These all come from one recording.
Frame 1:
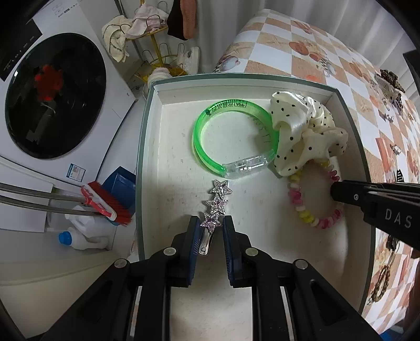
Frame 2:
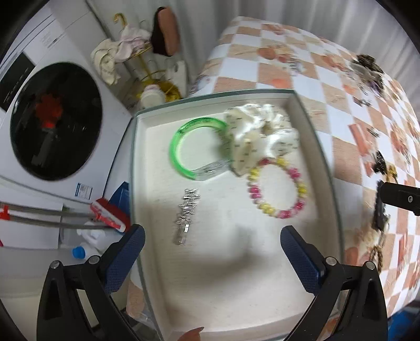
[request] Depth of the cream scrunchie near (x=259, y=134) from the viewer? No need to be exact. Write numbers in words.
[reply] Fourteen centimetres
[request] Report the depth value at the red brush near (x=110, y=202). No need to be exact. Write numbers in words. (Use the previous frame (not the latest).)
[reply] Fifty-nine centimetres
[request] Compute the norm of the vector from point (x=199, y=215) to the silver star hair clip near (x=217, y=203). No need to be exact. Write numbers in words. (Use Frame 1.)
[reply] Two centimetres
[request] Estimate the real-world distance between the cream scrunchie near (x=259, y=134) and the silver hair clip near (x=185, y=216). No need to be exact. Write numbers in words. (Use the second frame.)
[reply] Eleven centimetres
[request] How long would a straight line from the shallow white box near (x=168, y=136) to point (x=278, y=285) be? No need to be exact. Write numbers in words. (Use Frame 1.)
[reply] Fifteen centimetres
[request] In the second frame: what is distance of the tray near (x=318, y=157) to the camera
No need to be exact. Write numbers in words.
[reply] Fifteen centimetres
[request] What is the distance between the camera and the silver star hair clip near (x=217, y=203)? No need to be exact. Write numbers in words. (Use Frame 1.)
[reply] Thirteen centimetres
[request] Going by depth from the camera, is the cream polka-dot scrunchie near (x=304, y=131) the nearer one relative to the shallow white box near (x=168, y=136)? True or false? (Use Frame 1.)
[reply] True
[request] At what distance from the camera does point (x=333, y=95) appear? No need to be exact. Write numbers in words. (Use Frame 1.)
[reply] Thirteen centimetres
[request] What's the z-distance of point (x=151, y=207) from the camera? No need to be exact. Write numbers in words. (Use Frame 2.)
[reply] Eighteen centimetres
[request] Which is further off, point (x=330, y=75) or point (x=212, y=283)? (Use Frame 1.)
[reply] Point (x=330, y=75)
